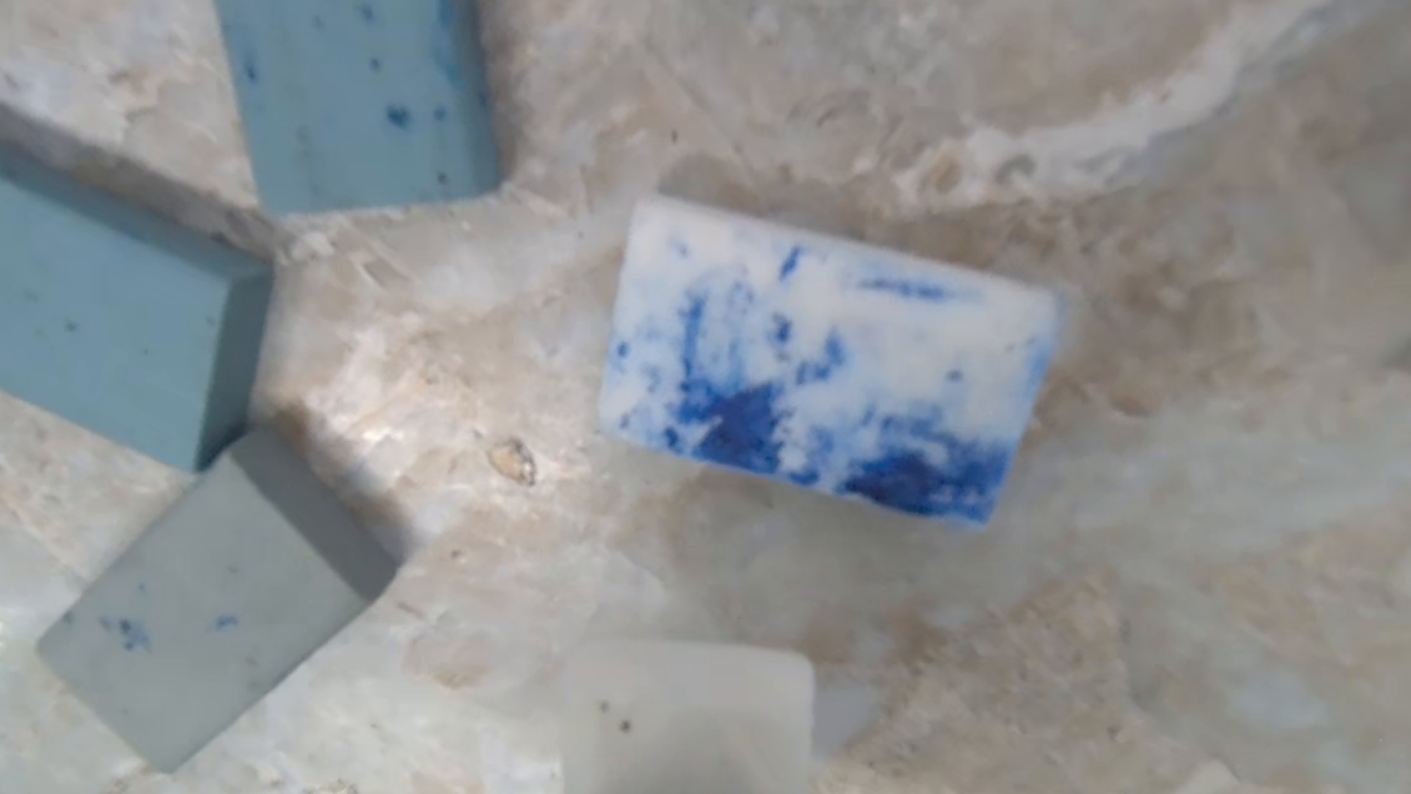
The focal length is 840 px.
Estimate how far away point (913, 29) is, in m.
0.086
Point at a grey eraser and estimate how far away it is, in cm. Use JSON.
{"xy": [252, 573], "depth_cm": 10.5}
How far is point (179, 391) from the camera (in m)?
0.098
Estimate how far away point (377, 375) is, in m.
0.105
